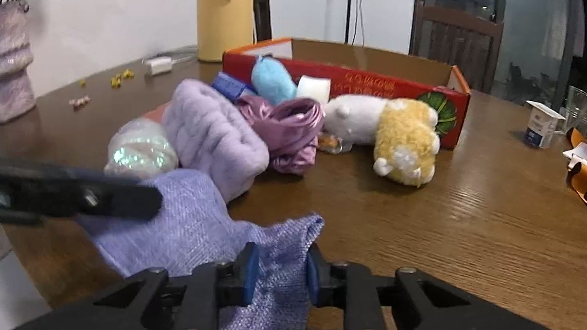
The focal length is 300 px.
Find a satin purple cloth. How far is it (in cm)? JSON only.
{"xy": [293, 134], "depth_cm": 23.3}
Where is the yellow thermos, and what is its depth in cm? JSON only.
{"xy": [222, 4], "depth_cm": 58.8}
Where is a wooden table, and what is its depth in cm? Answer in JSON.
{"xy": [463, 211], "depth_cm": 22.3}
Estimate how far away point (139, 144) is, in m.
0.191
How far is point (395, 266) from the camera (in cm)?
17.7
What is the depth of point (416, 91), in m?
0.303
